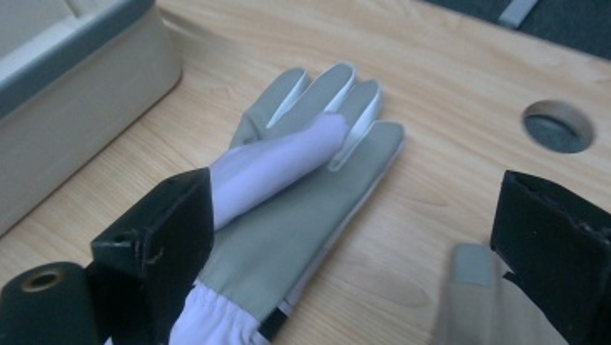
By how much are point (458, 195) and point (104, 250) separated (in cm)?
22.5

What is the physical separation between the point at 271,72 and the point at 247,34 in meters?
0.06

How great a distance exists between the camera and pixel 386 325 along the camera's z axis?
20.4cm

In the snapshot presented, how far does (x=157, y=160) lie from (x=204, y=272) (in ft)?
0.38

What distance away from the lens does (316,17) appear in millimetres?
350

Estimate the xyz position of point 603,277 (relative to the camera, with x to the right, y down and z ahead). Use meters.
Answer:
(0.051, 0.018, 0.060)

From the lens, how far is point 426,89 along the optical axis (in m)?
0.29

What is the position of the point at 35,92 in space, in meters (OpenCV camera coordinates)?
(-0.161, -0.048, 0.221)

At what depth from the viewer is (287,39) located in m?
0.34

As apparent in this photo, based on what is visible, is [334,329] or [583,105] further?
[583,105]

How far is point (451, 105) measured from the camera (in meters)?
0.28

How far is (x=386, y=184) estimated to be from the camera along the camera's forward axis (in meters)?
0.25

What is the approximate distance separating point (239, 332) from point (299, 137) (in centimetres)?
10.8

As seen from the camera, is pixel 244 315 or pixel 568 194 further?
pixel 244 315

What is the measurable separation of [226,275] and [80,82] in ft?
0.53

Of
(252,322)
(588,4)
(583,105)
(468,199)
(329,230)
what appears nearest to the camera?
(252,322)

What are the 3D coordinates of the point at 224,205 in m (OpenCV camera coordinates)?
(-0.045, 0.019, 0.205)

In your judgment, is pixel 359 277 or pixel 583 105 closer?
pixel 359 277

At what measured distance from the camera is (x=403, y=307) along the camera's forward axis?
0.21 meters

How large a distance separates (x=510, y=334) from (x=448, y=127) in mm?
147

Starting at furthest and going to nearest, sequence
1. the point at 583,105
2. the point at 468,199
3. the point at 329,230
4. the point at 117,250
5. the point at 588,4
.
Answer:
the point at 588,4, the point at 583,105, the point at 468,199, the point at 329,230, the point at 117,250

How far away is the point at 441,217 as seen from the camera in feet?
0.77

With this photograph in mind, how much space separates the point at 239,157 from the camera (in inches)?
8.69
